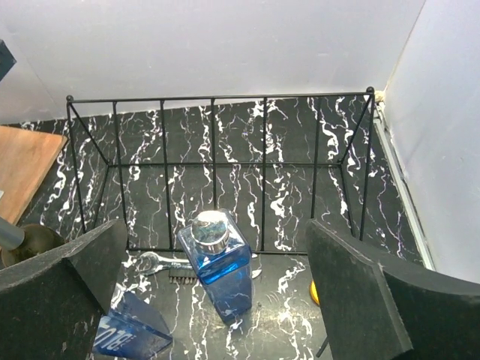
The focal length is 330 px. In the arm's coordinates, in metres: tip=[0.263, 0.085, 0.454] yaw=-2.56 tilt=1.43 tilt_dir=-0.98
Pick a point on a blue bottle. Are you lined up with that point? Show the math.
Blue bottle: pixel (212, 240)
Going straight down, the gripper lands at: (245, 339)
Offset right in the picture ≈ -0.016 m
Offset up in the picture ≈ 0.046 m
Picture right, in the arm's axes = (cos(yaw), sin(yaw)) = (cos(-2.56), sin(-2.56)) = (-0.836, -0.549)
Picture up, in the arm's axes = (-sin(yaw), cos(yaw)) = (0.549, -0.836)
Move = offset right · picture right + offset up · picture up = -0.016 · (-0.836, -0.549) + 0.046 · (0.549, -0.836) = (0.039, -0.030) m
New position = tip + move = (0.263, 0.085) + (0.039, -0.030) = (0.302, 0.055) m
Length of the move = √(0.039² + (-0.030)²) = 0.049 m
Lined up (within 0.02 m)? 0.049 ≥ 0.02, so no
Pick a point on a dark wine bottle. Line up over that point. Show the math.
Dark wine bottle: pixel (29, 240)
Going straight down, the gripper lands at: (245, 339)
Offset right in the picture ≈ -0.269 m
Offset up in the picture ≈ 0.102 m
Picture right, in the arm's axes = (cos(yaw), sin(yaw)) = (cos(-2.56), sin(-2.56)) = (-0.836, -0.549)
Picture up, in the arm's axes = (-sin(yaw), cos(yaw)) = (0.549, -0.836)
Move = offset right · picture right + offset up · picture up = -0.269 · (-0.836, -0.549) + 0.102 · (0.549, -0.836) = (0.281, 0.062) m
New position = tip + move = (0.263, 0.085) + (0.281, 0.062) = (0.544, 0.147) m
Length of the move = √(0.281² + 0.062²) = 0.288 m
Already lined up (within 0.02 m)? 0.288 ≥ 0.02, so no
